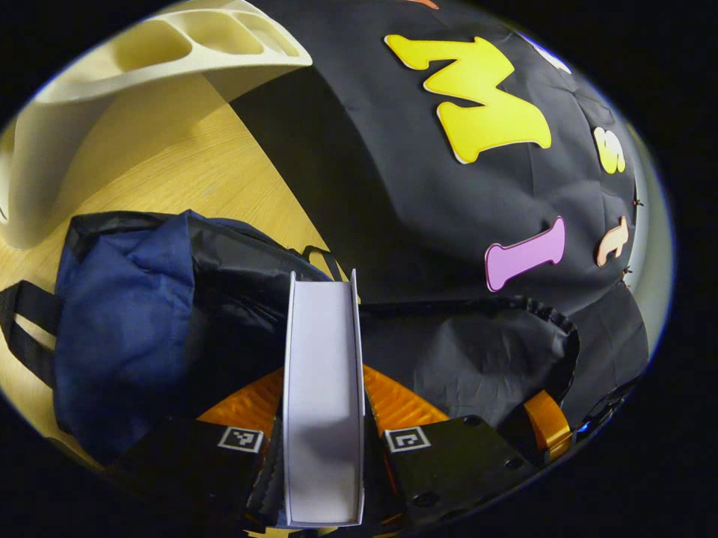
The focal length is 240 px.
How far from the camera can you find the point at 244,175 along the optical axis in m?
0.306

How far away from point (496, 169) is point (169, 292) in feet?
1.826

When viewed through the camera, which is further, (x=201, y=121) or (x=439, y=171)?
(x=439, y=171)

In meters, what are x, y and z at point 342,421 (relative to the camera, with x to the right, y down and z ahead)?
(-0.005, 0.080, 0.089)

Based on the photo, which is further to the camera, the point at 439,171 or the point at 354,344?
the point at 439,171

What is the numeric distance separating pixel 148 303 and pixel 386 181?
1.376 ft

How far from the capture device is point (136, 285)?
9.4cm

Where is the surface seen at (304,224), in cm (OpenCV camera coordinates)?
(-10.9, -10.3, 46.1)

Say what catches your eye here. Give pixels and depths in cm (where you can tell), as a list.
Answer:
- white book (324, 388): 9.9 cm
- cream bookshelf (69, 142)
- schoolbag (129, 329): 8.2 cm

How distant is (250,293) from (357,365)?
11.1cm

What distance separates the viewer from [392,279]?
1.954 ft

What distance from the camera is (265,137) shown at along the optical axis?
346 millimetres

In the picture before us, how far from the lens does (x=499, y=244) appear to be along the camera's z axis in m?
0.495

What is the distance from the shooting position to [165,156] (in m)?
0.161

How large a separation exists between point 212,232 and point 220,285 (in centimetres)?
4.6

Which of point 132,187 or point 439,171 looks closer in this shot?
point 132,187

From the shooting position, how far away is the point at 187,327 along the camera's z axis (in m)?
0.127

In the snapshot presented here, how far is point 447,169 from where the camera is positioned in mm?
398
